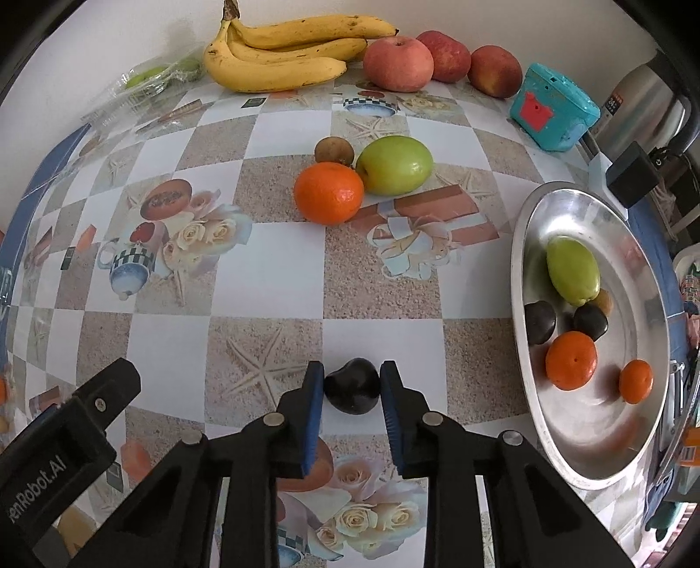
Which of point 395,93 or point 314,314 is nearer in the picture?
point 314,314

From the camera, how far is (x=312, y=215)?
14.1 centimetres

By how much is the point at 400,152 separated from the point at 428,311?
0.094 metres

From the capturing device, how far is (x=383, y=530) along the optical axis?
0.105 metres

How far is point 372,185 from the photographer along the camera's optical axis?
0.148 metres

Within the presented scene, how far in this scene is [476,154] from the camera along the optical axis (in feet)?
0.607

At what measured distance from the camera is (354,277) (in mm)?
149

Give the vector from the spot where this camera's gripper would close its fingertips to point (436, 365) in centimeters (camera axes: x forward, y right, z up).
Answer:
(0.7, 4.6, 0.2)

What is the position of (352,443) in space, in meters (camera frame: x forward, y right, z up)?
(0.122, 0.002, -0.073)

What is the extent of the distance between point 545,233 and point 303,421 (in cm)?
20.1

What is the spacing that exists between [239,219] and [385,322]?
0.112 metres

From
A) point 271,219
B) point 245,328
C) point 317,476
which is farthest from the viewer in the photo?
point 271,219

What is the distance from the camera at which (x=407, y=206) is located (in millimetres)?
165

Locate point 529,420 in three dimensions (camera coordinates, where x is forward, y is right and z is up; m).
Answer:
(0.126, 0.111, -0.074)

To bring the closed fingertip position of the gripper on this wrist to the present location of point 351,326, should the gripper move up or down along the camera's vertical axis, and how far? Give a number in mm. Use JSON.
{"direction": "up", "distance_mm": 23}

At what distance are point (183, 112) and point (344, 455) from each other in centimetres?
35.6

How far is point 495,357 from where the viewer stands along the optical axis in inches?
5.41

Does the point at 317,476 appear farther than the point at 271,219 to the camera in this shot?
No

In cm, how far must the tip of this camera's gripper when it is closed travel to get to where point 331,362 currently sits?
1.2

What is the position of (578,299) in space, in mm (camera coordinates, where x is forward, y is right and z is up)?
(128, 150, 1)

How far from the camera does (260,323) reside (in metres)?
0.140

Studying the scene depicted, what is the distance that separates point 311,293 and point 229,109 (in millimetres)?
217

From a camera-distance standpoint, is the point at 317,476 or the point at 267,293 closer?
the point at 317,476

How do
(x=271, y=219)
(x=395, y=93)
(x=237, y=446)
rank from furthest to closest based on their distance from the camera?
(x=395, y=93), (x=271, y=219), (x=237, y=446)

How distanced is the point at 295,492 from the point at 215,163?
230 mm

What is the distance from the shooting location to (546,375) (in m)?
0.133

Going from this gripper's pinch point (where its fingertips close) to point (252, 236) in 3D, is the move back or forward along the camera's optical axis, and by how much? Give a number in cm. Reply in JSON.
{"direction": "forward", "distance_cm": 2.5}
